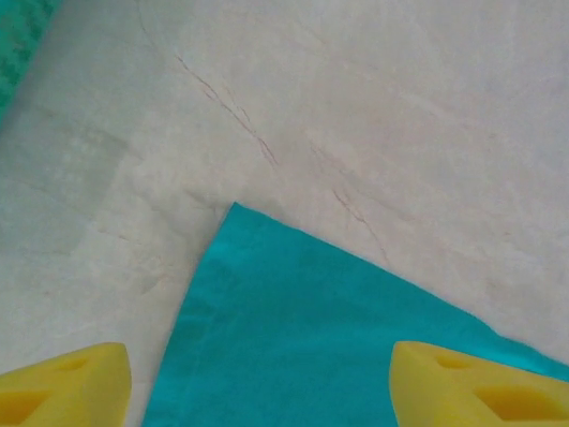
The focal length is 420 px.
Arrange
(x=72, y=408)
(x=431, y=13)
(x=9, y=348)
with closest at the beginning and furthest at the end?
1. (x=72, y=408)
2. (x=9, y=348)
3. (x=431, y=13)

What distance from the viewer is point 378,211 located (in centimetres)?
22.4

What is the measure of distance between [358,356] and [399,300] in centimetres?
3.6

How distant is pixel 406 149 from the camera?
22.8 cm

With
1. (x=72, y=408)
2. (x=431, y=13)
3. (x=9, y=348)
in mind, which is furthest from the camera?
(x=431, y=13)

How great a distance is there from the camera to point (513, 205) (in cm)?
24.3

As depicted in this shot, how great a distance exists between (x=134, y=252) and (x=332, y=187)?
104 mm

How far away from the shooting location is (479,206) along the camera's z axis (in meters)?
0.238

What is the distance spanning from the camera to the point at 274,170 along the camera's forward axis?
0.695 ft

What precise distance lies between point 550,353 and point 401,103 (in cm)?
16.5

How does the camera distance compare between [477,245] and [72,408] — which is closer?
[72,408]

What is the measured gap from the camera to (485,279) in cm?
23.9

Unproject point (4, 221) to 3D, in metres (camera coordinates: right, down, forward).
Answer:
(-0.128, 0.004, 0.183)

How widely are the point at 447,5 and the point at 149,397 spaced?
0.256 metres

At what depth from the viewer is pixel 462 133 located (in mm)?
235

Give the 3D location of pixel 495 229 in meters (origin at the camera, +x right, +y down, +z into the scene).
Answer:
(0.117, 0.008, 0.240)

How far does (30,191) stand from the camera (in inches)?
7.31

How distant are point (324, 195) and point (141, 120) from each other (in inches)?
3.84

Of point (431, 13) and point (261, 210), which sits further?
point (431, 13)

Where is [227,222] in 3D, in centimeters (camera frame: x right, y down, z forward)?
(-2.8, 0.4, 20.4)

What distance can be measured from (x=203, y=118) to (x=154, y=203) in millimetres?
48

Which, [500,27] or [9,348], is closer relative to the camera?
[9,348]

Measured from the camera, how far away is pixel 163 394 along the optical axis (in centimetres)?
19.7
